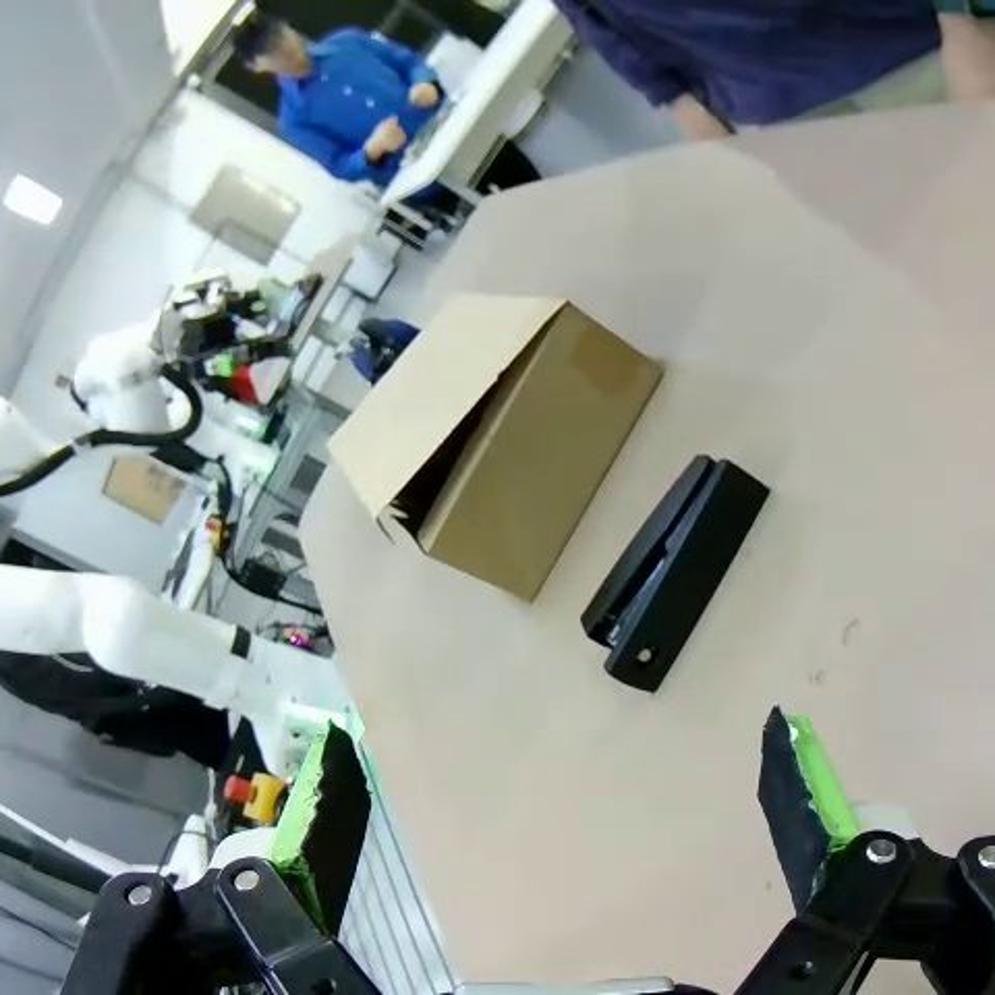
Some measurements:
How long is the black stapler, in inches? Number only.
4.7

Identify whichever of the black stapler and the box lies farther from the camera.
box

open gripper how much for the black stapler, in inches? Number only.
2.0

